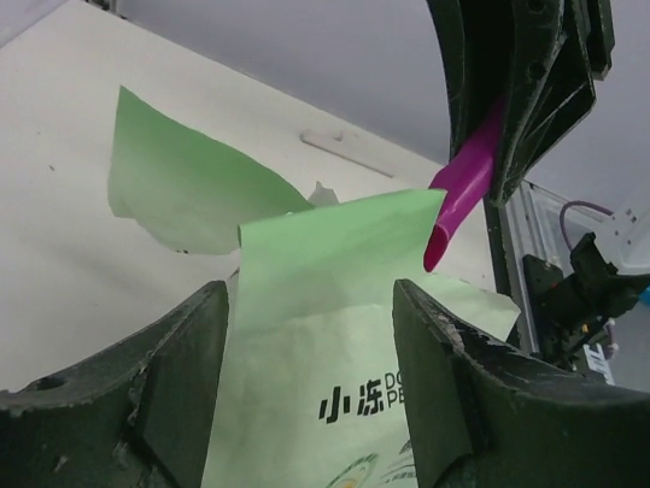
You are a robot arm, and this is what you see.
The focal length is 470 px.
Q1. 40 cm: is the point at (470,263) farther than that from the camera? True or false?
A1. true

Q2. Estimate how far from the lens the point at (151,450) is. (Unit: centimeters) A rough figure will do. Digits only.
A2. 8

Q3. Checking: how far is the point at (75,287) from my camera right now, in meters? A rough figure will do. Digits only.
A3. 0.41

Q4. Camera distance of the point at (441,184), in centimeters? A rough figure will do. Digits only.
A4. 26

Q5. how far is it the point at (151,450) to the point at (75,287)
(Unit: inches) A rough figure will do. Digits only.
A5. 15

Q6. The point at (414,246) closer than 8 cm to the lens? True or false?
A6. false

